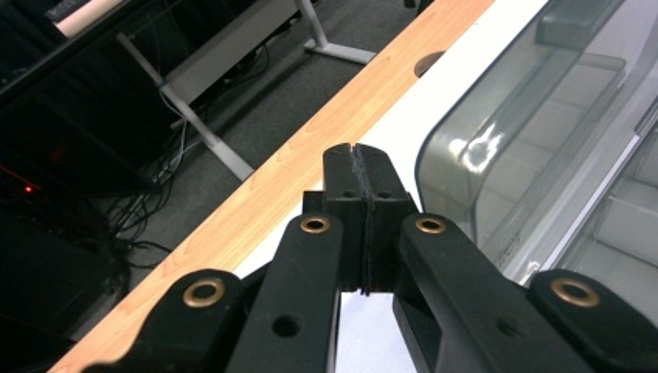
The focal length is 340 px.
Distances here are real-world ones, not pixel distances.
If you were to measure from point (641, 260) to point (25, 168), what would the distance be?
1919 millimetres

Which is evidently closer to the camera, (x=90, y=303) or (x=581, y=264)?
(x=581, y=264)

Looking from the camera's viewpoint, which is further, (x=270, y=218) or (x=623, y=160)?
(x=270, y=218)

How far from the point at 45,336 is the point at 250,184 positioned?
1121 mm

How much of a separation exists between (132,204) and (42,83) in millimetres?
1050

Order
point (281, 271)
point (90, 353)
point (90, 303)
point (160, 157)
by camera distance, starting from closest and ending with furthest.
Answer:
point (281, 271)
point (90, 353)
point (90, 303)
point (160, 157)

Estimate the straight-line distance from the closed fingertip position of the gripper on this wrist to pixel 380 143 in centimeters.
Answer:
19.3

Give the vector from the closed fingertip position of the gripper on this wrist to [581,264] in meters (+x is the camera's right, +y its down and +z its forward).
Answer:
(0.130, 0.037, 0.072)

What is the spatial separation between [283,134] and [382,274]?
145.7 centimetres

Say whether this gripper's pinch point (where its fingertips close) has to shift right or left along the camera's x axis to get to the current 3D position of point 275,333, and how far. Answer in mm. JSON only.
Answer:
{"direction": "left", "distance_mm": 19}

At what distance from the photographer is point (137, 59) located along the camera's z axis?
4.047 ft

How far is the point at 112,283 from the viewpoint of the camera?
126.4 centimetres

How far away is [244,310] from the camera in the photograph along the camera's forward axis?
0.063 meters

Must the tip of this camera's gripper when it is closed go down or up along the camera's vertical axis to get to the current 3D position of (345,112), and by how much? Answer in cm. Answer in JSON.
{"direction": "up", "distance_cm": 8.8}

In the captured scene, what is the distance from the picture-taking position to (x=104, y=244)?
52.22 inches

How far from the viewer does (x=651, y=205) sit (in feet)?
0.619

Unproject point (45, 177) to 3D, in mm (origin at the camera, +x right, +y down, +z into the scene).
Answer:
(-1256, -35, 1486)

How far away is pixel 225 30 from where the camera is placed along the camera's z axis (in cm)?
149.5

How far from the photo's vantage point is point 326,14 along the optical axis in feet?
6.657

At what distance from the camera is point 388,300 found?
213mm

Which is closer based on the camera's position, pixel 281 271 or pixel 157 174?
pixel 281 271

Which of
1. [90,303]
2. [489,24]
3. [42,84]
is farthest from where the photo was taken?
[90,303]

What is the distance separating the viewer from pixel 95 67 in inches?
56.95

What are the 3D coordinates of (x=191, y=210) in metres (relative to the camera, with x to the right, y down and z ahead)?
(-0.582, 0.106, 1.439)

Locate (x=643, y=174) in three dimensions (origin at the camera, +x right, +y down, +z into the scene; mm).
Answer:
(182, -6, 192)

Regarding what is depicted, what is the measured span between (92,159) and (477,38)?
1442mm

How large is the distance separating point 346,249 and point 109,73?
1787mm
